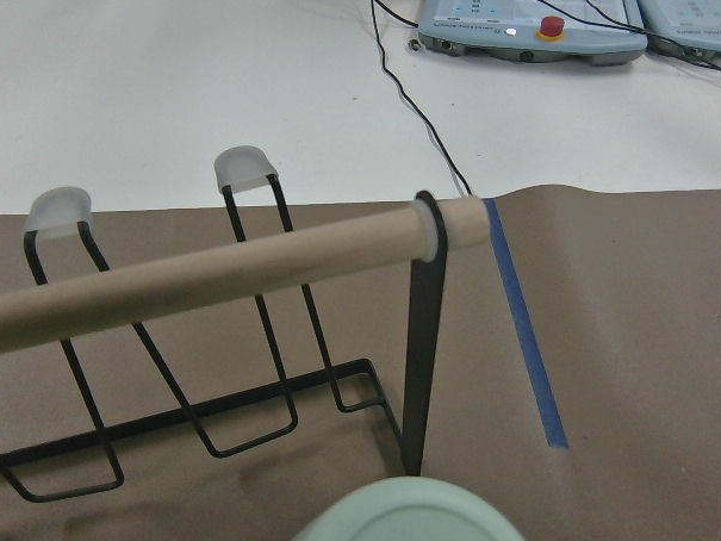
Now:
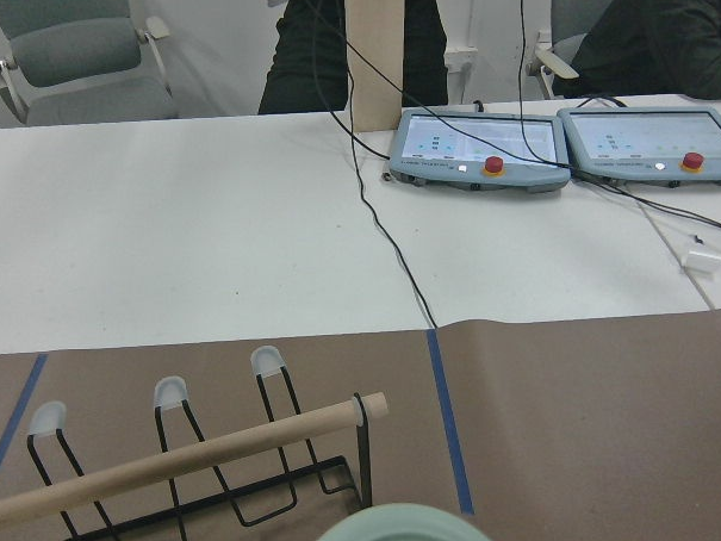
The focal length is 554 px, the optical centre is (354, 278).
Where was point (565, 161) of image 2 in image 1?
[640, 26]
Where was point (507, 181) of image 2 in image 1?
[567, 48]
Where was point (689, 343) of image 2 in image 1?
out of view
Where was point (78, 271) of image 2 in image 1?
[26, 144]
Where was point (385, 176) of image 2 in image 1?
[413, 44]
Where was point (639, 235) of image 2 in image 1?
out of view
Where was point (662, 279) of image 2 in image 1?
out of view
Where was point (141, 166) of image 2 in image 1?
[112, 31]
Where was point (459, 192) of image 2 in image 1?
[505, 64]
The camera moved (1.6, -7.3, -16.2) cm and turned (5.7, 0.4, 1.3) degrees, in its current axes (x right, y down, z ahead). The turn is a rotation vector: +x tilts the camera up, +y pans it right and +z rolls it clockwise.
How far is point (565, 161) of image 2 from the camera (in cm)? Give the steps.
Match in image 1: (640, 26)
Lens distortion: small
With the camera's turn undone = (640, 26) rotated by (-5.7, -0.4, -1.3) degrees = (619, 85)
Disparity in y = 85 - 161 = -76 px
Pixels from centre = 85 - 278 = -193 px
Depth = (focal length * move down - pixels from centre * move ahead) / disparity = (554 * (-7.3) - (-193) * (-16.2)) / (-76) = (-4044.2 - 3126.6) / (-76) = -7170.8 / (-76) = 94.4 cm
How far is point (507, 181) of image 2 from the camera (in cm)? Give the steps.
Match in image 1: (567, 48)
Lens distortion: small
With the camera's turn undone = (567, 48) rotated by (-5.7, -0.4, -1.3) degrees = (551, 106)
Disparity in y = 106 - 181 = -75 px
Pixels from centre = 106 - 278 = -172 px
Depth = (focal length * move down - pixels from centre * move ahead) / disparity = (554 * (-7.3) - (-172) * (-16.2)) / (-75) = (-4044.2 - 2786.4) / (-75) = -6830.6 / (-75) = 91.1 cm
